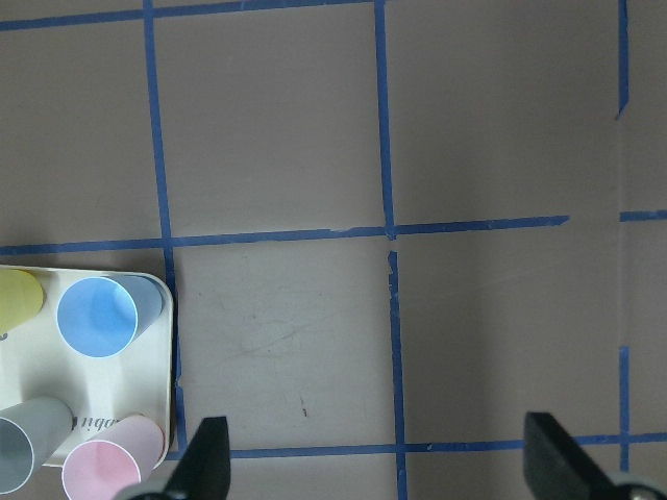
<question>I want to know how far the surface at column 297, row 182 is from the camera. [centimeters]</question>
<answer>Around 50.8 cm</answer>
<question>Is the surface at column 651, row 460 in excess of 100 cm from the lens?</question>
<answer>No</answer>
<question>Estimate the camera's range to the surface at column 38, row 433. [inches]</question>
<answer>Around 18.5 in</answer>
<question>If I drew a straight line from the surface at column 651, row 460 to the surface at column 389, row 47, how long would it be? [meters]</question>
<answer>Around 0.522 m</answer>
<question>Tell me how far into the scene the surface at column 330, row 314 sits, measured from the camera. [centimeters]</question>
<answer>Around 51.8 cm</answer>
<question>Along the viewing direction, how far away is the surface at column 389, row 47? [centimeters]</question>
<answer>Around 49.3 cm</answer>
